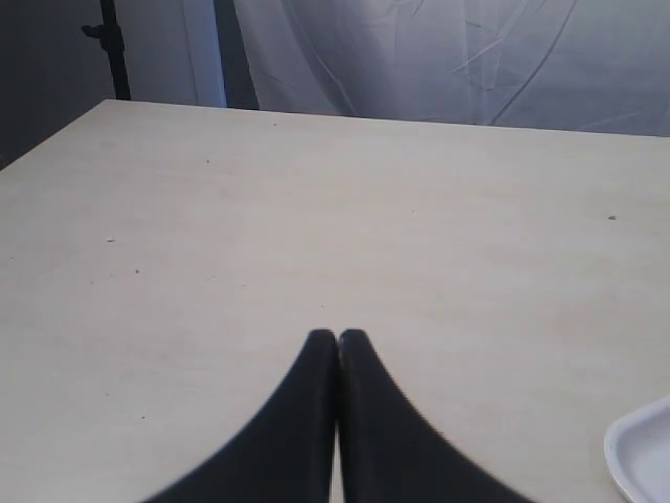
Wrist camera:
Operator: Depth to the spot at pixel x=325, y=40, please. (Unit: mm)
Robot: 819 mm
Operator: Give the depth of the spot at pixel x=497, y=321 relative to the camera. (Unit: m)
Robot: 0.365 m
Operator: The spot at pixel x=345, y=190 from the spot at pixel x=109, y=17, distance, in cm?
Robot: 47.5 cm
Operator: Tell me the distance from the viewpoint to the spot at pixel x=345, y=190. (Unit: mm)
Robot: 510 mm
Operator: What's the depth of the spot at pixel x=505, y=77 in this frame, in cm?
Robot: 75.0 cm
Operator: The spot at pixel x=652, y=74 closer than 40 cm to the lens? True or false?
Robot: False
